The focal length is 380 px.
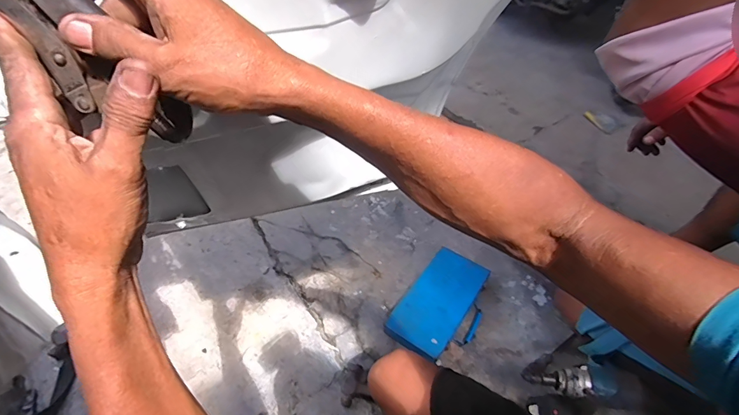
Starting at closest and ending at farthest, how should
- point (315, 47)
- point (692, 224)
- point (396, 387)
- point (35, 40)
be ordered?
point (35, 40) → point (315, 47) → point (396, 387) → point (692, 224)

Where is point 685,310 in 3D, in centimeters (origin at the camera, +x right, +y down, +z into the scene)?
(17.8, 5.8, 21.4)

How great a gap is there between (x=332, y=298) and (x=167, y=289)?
18.73 inches

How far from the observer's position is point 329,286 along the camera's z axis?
1.05m

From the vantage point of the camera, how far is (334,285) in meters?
1.05

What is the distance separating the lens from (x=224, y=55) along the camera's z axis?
0.22 metres

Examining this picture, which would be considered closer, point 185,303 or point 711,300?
point 711,300

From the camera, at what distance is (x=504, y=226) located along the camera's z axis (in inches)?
11.50

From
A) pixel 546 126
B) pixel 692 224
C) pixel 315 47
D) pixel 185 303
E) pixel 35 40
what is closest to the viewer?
pixel 35 40

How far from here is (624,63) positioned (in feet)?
1.13

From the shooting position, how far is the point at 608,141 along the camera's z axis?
4.703ft

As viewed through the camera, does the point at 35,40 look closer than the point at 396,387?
Yes

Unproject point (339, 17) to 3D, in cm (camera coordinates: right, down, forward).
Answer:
(-2.5, -15.7, 31.3)

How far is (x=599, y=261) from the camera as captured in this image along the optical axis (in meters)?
0.26

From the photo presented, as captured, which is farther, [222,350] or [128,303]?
[222,350]

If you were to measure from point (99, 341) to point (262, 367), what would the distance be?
2.513 ft

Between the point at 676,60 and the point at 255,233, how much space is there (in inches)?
42.87

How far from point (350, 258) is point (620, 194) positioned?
91.6 cm

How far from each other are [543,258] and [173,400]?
0.934 ft

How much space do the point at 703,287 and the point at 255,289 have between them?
1002 mm

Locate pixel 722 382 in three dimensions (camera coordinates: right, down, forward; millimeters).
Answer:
(190, 95, 204)

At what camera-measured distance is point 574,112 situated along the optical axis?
153.2 cm

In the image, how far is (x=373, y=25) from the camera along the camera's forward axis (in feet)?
1.11
